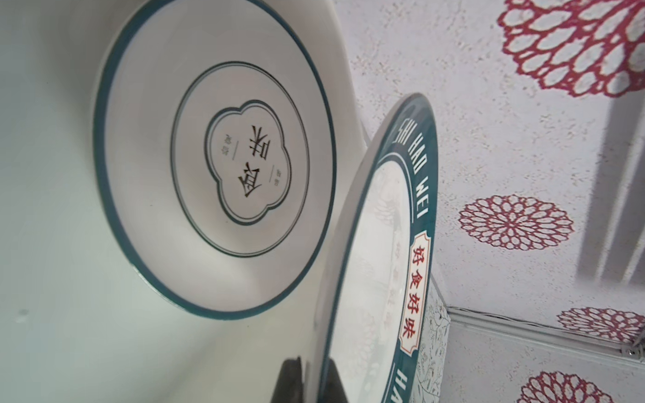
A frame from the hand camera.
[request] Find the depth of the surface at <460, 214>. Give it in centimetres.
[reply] 59.7
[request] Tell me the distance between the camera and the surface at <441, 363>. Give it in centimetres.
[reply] 82.9
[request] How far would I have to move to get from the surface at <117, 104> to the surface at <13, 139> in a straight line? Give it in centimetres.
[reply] 6.4
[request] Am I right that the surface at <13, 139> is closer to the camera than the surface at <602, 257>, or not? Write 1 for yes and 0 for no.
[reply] 1
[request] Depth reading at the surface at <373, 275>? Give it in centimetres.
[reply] 17.7
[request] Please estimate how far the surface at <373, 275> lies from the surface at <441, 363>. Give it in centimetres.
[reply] 79.7
